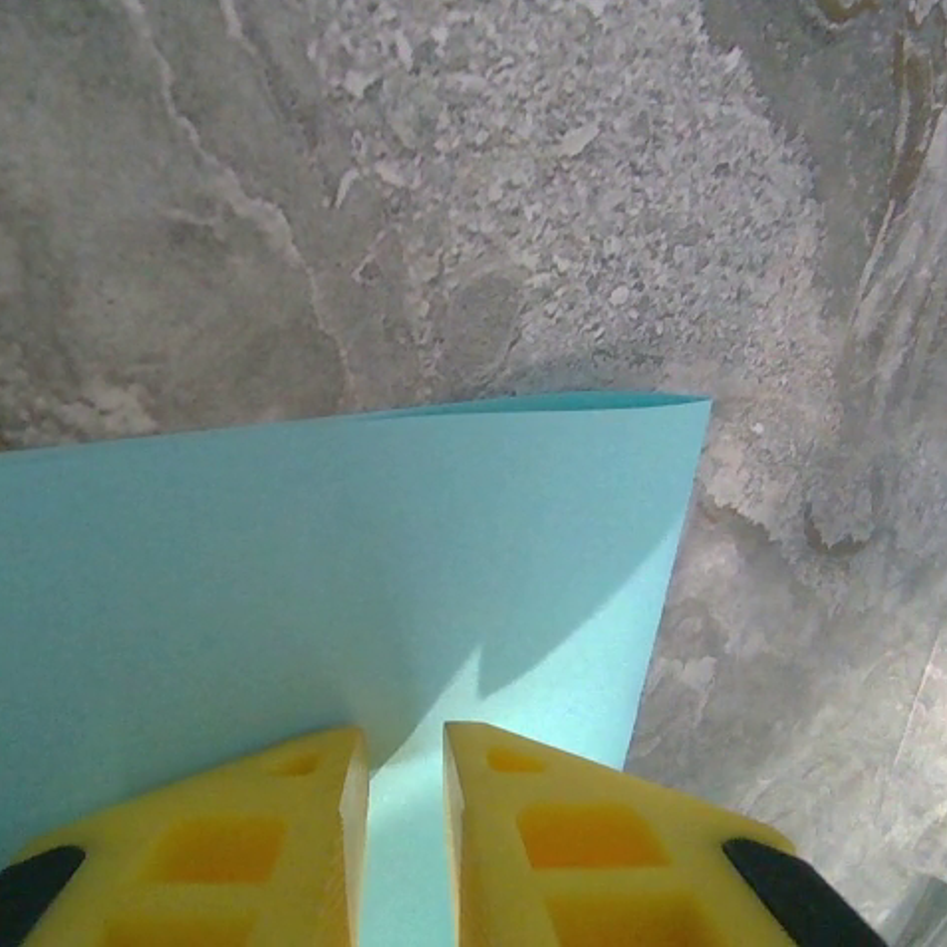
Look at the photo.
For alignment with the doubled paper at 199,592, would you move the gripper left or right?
left
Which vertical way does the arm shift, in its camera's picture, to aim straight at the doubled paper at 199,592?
up
